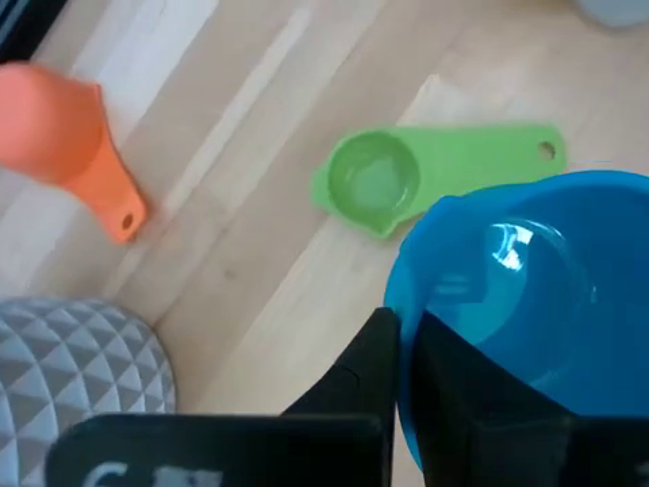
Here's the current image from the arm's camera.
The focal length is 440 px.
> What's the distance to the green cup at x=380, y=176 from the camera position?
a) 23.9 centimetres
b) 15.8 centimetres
a
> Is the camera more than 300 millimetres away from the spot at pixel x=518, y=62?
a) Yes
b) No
b
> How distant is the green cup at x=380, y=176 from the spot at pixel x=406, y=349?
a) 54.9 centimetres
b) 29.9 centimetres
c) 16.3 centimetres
c
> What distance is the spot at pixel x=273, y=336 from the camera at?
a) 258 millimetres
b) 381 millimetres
a
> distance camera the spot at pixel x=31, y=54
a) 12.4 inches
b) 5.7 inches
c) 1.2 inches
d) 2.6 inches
a
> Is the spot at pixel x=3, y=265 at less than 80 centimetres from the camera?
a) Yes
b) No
a
